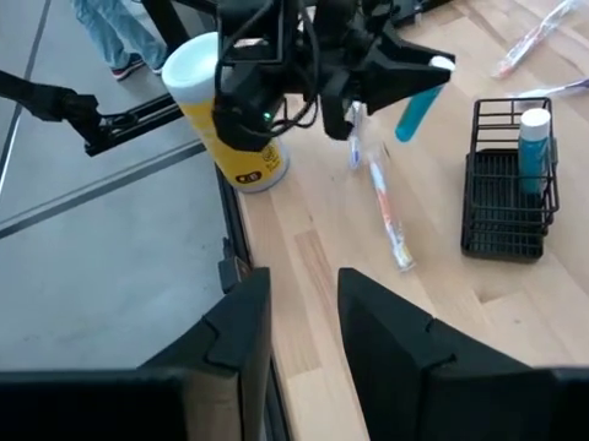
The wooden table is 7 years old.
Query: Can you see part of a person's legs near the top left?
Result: Yes, in blue jeans
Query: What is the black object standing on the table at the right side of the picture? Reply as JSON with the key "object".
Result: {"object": "wire basket"}
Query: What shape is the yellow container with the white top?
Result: A cylinder
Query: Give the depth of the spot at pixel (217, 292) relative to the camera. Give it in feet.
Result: 5.1 ft.
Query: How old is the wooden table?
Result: 7 years
